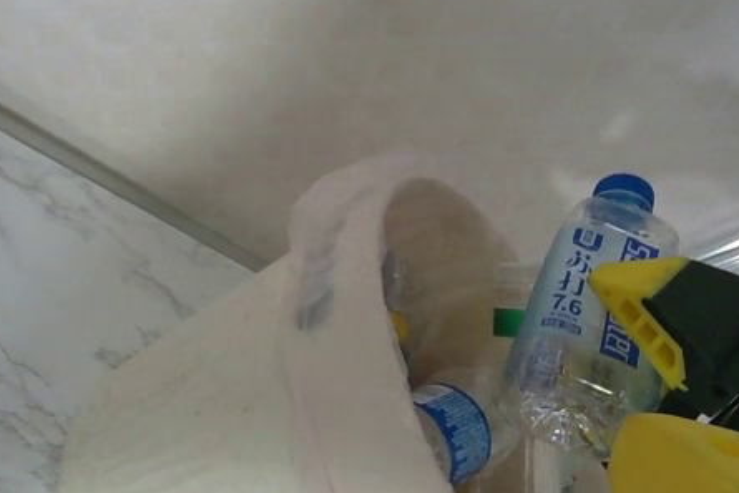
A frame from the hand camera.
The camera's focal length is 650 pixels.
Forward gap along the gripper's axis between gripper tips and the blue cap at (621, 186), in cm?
26.6 cm

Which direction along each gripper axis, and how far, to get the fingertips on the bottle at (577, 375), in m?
right 0.134 m / down 0.129 m / forward 0.164 m

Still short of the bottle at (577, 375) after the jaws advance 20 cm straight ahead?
no

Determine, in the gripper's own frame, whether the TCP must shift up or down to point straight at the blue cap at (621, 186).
down

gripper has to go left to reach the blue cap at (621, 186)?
no

